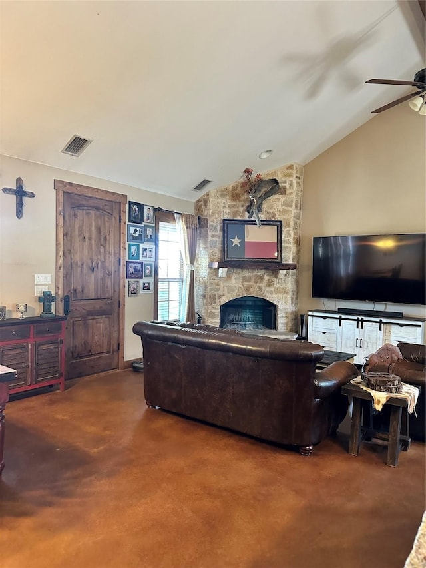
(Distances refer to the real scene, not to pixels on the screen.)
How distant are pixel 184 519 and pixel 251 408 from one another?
112cm

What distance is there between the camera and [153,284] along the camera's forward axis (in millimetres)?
6016

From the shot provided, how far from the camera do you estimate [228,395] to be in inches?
129

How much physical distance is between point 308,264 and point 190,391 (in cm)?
384

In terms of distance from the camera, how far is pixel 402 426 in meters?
3.33

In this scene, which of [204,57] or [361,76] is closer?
[204,57]

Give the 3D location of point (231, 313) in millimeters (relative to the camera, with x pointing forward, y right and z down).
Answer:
(6645, 337, 520)

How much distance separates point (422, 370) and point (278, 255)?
11.0 ft

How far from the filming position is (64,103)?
376 cm

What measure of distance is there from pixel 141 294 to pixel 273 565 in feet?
14.4

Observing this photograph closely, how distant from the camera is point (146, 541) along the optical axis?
80.4 inches

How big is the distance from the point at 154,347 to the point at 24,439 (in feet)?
4.47

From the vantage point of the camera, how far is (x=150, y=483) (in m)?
2.60

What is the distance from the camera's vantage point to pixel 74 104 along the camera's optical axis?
3799 mm

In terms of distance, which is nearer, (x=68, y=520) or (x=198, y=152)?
(x=68, y=520)

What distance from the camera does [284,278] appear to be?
636cm

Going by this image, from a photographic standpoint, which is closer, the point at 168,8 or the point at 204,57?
the point at 168,8

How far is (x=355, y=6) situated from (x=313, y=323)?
4147 millimetres

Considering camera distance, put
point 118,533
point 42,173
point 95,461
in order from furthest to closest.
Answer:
point 42,173 → point 95,461 → point 118,533

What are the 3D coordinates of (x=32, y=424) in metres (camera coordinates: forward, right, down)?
(3.54, -1.71, 1.33)

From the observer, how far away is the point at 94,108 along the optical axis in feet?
12.9

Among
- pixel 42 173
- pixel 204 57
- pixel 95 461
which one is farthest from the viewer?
pixel 42 173

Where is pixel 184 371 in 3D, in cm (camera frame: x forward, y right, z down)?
(356, -27, 83)
